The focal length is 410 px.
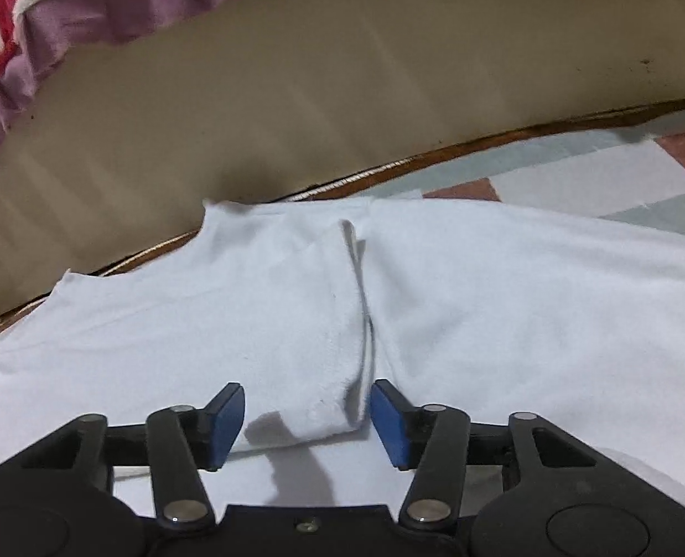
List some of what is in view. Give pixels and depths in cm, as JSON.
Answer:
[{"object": "garment", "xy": [255, 314], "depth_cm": 22.9}]

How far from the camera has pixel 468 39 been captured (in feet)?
0.764

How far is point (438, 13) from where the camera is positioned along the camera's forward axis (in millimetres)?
223

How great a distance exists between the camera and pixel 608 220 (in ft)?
0.630

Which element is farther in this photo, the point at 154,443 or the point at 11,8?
the point at 11,8

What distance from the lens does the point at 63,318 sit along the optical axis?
0.318 metres

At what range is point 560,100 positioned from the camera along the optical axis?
10.01 inches

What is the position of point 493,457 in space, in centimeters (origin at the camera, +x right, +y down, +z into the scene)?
(3.7, 4.2, 8.8)

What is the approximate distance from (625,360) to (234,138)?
281 millimetres

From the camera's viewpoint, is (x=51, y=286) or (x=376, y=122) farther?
(x=51, y=286)

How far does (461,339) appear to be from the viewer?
0.172 metres

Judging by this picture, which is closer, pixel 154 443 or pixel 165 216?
pixel 154 443

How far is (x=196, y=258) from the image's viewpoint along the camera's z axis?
0.969 ft

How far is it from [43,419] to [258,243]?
0.678 ft

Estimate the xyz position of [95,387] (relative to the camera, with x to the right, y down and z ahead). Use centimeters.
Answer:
(-16.4, 7.3, 23.3)

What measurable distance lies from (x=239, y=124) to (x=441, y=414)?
0.255 m

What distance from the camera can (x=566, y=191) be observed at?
0.722 feet

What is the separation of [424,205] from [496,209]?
0.140ft
